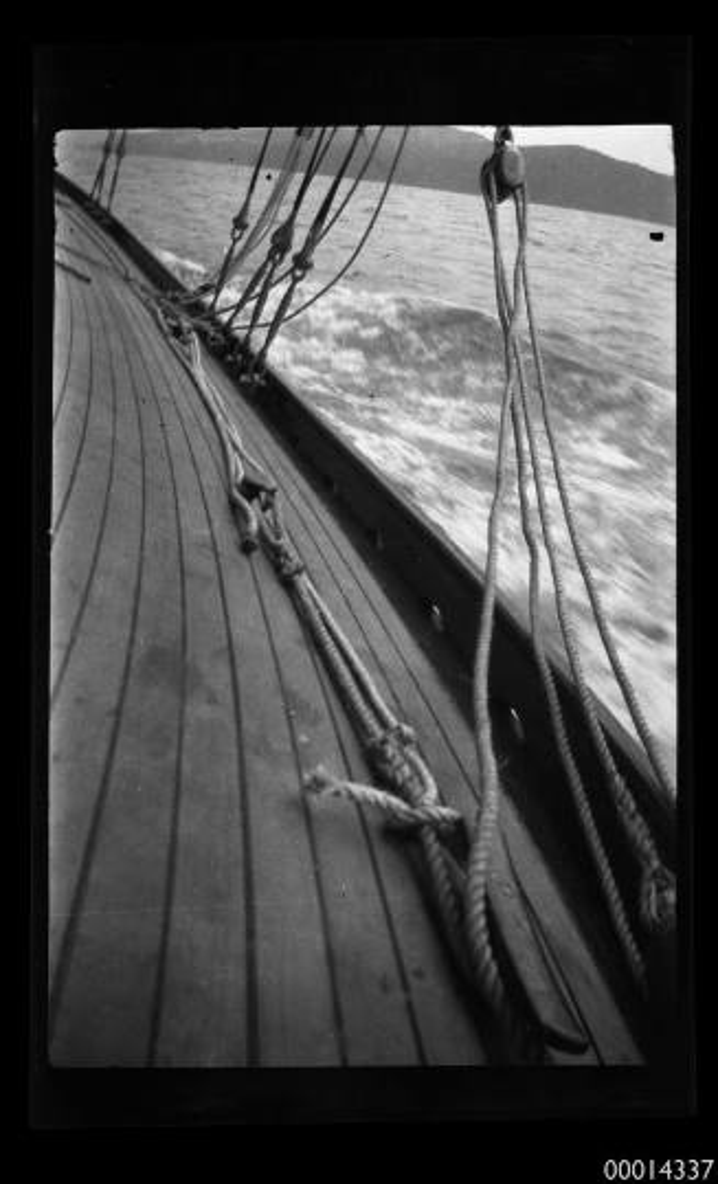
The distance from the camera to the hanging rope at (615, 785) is 1.9 m.
